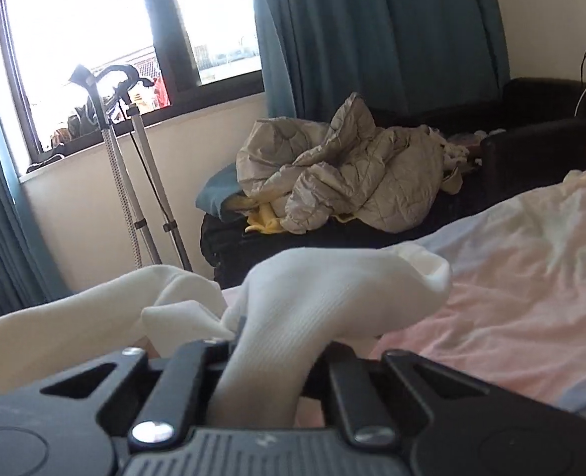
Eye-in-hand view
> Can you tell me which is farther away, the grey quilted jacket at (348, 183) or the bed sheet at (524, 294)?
the grey quilted jacket
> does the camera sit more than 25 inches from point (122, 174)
yep
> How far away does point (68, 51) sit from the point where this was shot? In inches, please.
about 54.6 inches
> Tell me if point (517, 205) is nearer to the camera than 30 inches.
yep
